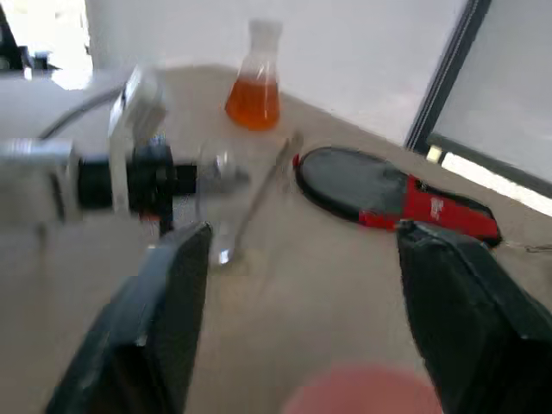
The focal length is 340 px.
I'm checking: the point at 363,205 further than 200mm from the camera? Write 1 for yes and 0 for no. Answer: 1
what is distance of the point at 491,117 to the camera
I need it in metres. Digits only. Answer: 0.696
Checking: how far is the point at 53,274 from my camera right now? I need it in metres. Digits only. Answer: 0.275
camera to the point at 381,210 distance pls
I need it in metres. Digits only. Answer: 0.426
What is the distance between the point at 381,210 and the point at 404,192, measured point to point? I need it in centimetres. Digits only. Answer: 6.9
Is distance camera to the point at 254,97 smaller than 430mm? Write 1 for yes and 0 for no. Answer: 0
